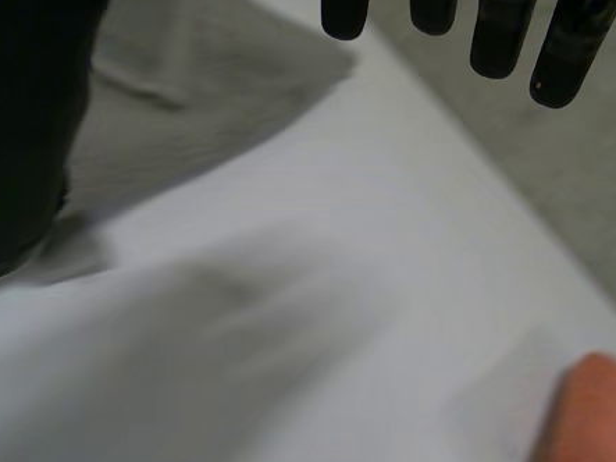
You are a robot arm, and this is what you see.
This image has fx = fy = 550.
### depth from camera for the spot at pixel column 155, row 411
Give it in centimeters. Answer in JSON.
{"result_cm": 21.9}

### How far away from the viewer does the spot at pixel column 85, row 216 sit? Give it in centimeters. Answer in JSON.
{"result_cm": 25.8}

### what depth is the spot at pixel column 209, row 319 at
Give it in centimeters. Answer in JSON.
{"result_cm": 26.4}

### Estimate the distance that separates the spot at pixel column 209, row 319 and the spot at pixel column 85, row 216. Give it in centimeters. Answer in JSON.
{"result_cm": 7.5}

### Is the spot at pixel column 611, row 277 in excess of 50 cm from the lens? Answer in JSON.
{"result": true}

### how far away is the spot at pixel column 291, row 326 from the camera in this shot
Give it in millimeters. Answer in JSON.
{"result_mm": 294}

